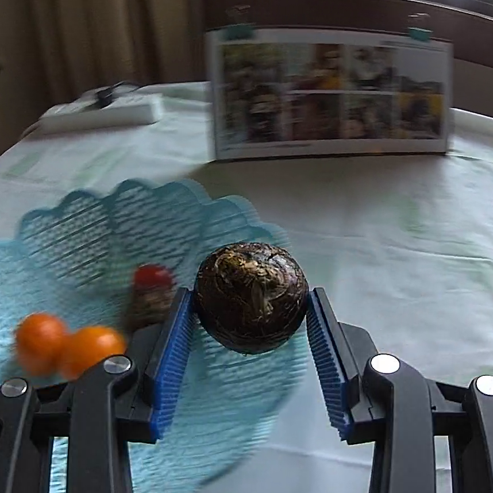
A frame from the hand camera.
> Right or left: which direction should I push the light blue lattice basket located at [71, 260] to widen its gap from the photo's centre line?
left
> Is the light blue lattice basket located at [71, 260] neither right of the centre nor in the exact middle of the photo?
yes
